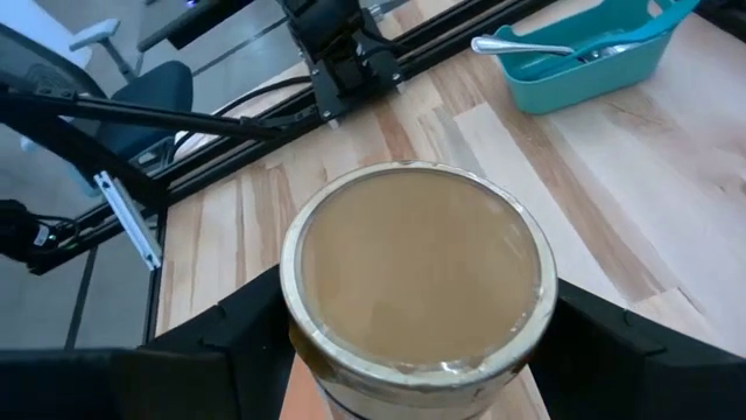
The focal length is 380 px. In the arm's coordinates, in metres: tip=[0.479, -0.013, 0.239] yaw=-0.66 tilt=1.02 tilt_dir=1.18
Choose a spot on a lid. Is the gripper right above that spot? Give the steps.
Lid: pixel (420, 268)
Where the gripper would land: (410, 275)
Error right in the picture ≈ 0.010 m
Error up in the picture ≈ -0.009 m
Picture right, in the arm's axes = (cos(yaw), sin(yaw)) = (cos(-0.66), sin(-0.66)) = (0.790, -0.613)
Picture up, in the arm's axes = (-sin(yaw), cos(yaw)) = (0.613, 0.790)
Move = error right * picture right + error up * picture up = 0.010 * (0.790, -0.613) + (-0.009) * (0.613, 0.790) = (0.002, -0.013) m
New position = tip + move = (0.479, -0.013) + (0.002, -0.013) = (0.481, -0.026) m
Length of the move = sqrt(0.002^2 + (-0.013)^2) = 0.013 m
Lined up (within 0.02 m)? 0.013 < 0.02, so yes
